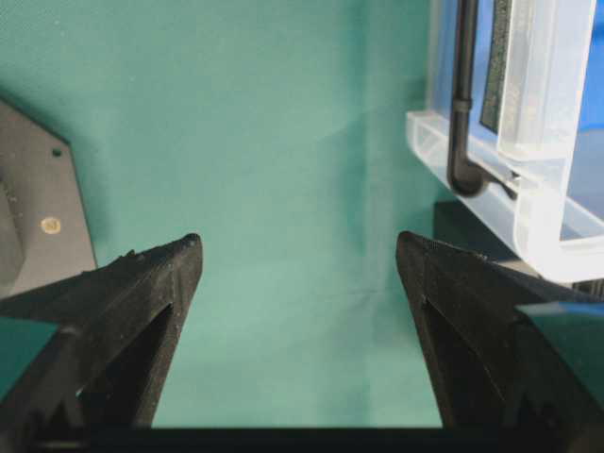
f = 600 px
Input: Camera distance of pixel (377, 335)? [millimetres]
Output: Around 462 mm
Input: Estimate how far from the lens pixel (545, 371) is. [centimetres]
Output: Around 9 cm
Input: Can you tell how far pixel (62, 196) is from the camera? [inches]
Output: Around 14 in
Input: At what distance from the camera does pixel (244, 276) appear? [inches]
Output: Around 17 in
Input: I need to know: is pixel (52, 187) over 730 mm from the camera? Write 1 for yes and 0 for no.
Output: 0
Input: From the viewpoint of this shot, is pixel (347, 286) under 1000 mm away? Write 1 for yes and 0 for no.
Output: 1
